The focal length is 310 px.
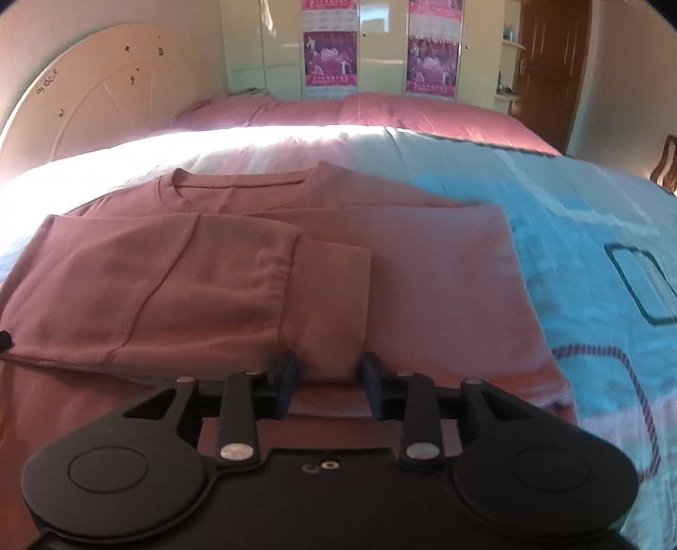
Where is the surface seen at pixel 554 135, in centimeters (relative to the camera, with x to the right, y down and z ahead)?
(210.0, -145.2, 219.1)

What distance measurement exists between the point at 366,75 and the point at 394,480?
2438 mm

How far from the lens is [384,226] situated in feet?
0.756

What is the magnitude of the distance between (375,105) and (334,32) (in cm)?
95.2

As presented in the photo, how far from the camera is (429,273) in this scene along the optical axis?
20.0cm

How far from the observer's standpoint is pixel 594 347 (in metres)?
0.160

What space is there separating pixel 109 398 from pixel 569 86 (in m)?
3.396

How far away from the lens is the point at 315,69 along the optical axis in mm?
1893

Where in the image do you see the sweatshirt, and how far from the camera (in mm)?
(423,262), 206 mm

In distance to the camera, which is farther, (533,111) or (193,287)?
(533,111)

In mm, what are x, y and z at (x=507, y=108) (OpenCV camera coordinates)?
(1491, -1522, 2061)

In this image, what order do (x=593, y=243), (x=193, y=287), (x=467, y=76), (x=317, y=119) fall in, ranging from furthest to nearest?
(x=467, y=76)
(x=317, y=119)
(x=593, y=243)
(x=193, y=287)

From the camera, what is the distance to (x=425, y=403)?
78mm

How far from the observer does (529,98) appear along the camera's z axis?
2.022m

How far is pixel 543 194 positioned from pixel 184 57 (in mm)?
1891

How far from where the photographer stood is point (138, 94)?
3.448 ft

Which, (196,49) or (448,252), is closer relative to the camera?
(448,252)

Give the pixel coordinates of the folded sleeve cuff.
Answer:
[334, 296]

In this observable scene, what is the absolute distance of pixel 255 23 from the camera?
162.0 cm
